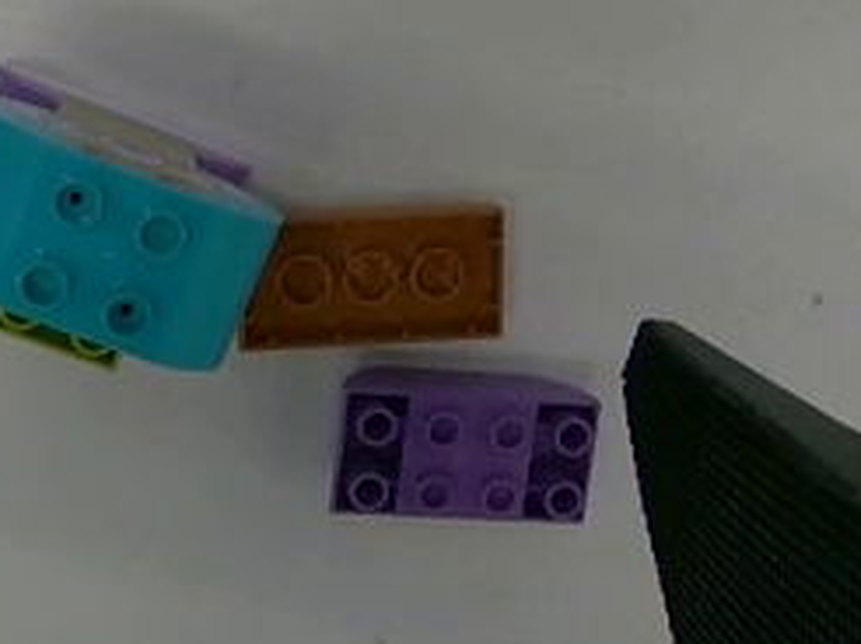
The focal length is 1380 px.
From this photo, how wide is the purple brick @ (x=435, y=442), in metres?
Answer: About 0.034 m.
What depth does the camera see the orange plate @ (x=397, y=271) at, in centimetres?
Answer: Somewhere near 32.3 cm.
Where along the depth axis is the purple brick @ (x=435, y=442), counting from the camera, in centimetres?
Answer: It's roughly 31.9 cm from the lens.
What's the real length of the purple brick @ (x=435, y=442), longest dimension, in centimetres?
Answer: Estimated 6.0 cm.
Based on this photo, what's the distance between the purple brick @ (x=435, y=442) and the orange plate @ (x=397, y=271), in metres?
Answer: Just about 0.041 m.
